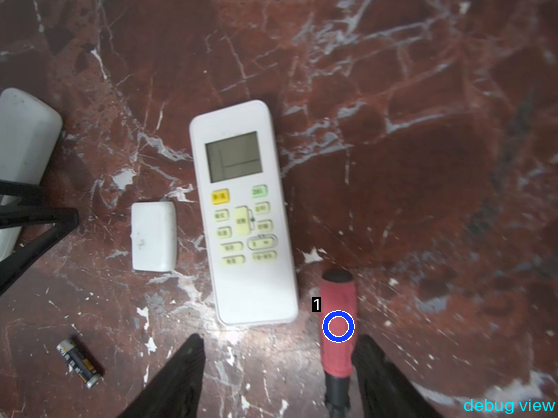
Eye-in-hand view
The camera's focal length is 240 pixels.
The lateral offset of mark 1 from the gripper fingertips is 1.5 inches to the right.
